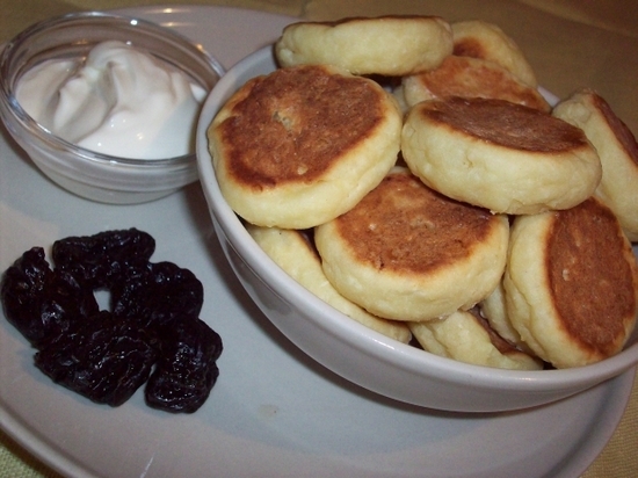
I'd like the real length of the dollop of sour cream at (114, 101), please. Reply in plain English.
Lengthwise, the dollop of sour cream at (114, 101) comes in at around 6.5 centimetres.
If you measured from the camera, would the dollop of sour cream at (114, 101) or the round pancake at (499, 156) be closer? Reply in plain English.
Of the dollop of sour cream at (114, 101) and the round pancake at (499, 156), nearest the camera position is the round pancake.
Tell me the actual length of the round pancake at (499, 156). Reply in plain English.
The actual length of the round pancake at (499, 156) is close to 5.7 centimetres.
